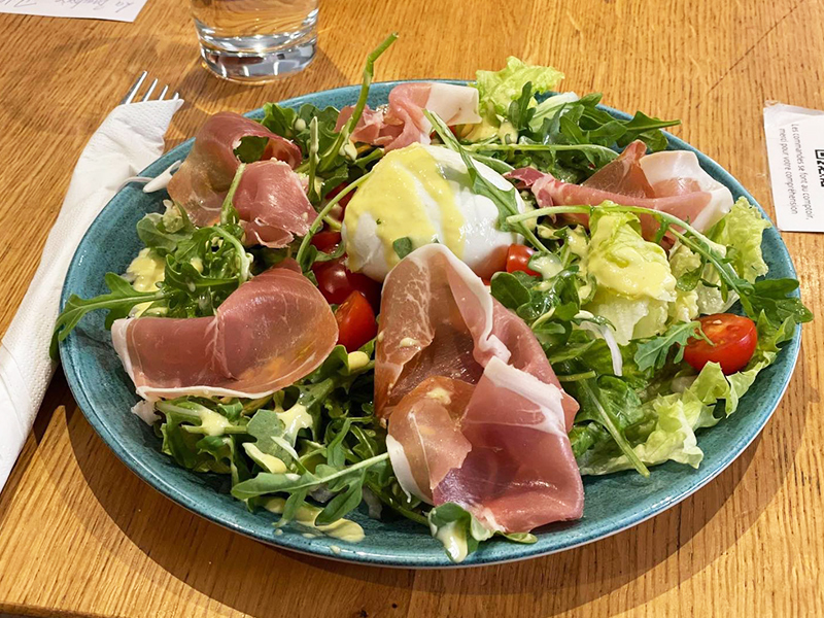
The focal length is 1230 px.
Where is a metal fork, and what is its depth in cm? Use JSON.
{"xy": [148, 92], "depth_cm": 65.0}
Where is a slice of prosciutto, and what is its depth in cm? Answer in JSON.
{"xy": [472, 399], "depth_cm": 40.9}
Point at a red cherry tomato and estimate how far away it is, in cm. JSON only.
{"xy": [724, 343], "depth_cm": 45.0}
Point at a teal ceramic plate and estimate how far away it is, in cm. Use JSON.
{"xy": [384, 537], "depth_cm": 40.2}
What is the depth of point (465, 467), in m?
0.409
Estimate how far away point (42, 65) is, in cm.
70.0
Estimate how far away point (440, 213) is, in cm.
46.9
